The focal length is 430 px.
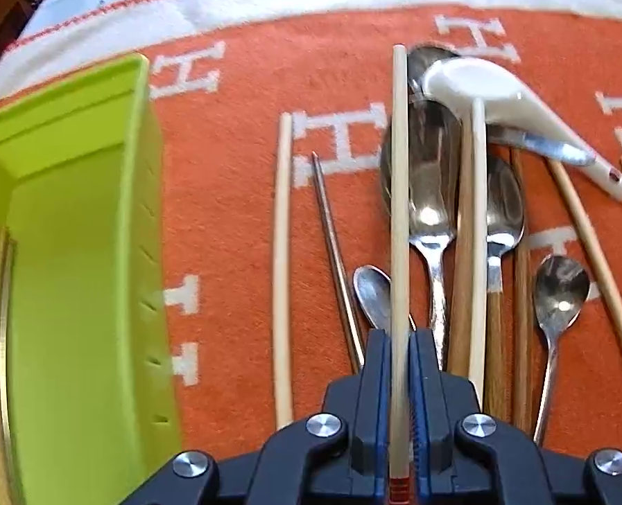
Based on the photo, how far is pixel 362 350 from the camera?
0.15m

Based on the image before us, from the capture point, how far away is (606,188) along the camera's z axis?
0.17 meters

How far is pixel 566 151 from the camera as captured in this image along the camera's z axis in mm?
163

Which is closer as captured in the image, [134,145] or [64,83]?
[134,145]

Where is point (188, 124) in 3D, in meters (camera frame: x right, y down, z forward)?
(-0.065, -0.064, 0.206)

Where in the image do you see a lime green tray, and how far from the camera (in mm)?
[46,286], 174 mm

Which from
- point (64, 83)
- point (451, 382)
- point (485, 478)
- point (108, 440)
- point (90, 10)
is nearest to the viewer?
point (485, 478)

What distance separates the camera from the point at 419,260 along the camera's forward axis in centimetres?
16.3

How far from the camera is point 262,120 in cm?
20.2

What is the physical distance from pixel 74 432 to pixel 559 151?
245 mm

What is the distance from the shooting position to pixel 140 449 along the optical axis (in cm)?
10.1

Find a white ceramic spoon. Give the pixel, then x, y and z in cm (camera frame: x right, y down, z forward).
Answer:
[504,99], at (8.6, -7.0, 17.1)

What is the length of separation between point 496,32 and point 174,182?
206 mm

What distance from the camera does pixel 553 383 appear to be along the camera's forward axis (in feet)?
0.44

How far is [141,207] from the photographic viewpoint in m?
0.15

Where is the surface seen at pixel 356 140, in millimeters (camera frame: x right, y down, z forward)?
(20, -51, 191)

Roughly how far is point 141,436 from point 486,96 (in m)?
0.19

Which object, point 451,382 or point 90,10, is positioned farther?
point 90,10

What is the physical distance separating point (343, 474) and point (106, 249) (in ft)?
0.49
